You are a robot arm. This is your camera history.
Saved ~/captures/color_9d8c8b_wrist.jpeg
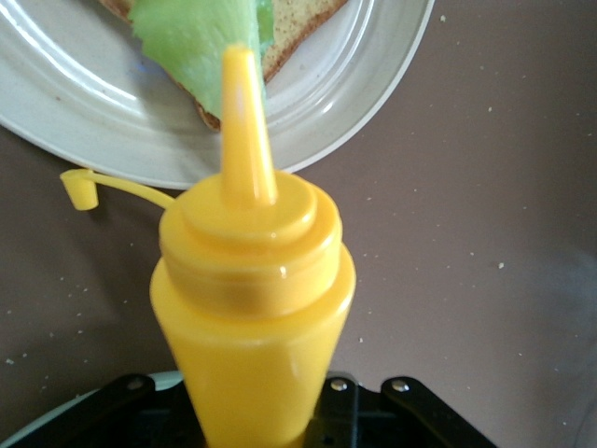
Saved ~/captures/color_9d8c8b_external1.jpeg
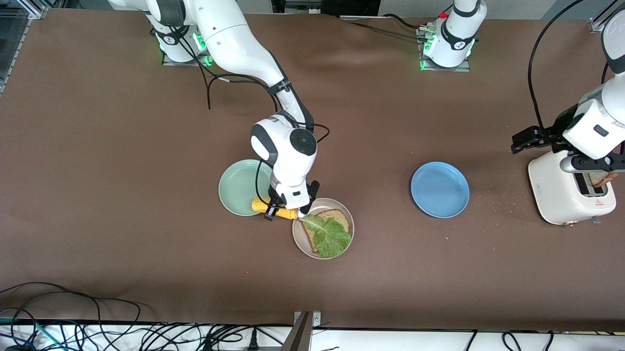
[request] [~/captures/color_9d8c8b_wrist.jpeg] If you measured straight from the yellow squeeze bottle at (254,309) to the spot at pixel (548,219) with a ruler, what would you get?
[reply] Measured point to point, the yellow squeeze bottle at (254,309) and the spot at pixel (548,219) are 29.4cm apart.
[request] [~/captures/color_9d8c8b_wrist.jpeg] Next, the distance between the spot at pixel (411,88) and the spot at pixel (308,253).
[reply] The straight-line distance between the spot at pixel (411,88) and the spot at pixel (308,253) is 16.1cm.
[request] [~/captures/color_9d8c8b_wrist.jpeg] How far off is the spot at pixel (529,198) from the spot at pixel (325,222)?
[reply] The distance separating the spot at pixel (325,222) and the spot at pixel (529,198) is roughly 24.7cm.
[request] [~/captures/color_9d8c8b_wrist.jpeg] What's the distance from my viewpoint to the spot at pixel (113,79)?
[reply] Measured from the camera, the spot at pixel (113,79) is 13.8cm away.
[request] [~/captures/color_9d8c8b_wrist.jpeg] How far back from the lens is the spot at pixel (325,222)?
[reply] The range from the camera to the spot at pixel (325,222) is 8.1cm.
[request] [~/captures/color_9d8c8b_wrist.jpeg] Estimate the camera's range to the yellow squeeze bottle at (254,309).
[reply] The distance from the camera to the yellow squeeze bottle at (254,309) is 7.1cm.
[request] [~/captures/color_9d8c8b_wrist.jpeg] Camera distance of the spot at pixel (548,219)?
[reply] The spot at pixel (548,219) appears at a camera distance of 28.1cm.
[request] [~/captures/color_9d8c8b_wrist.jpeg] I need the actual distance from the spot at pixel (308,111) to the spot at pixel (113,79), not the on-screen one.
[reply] A straight line from the spot at pixel (308,111) to the spot at pixel (113,79) would be 8.1cm long.
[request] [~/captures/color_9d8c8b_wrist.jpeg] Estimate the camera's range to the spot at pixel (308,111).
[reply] The camera sees the spot at pixel (308,111) at a depth of 16.7cm.
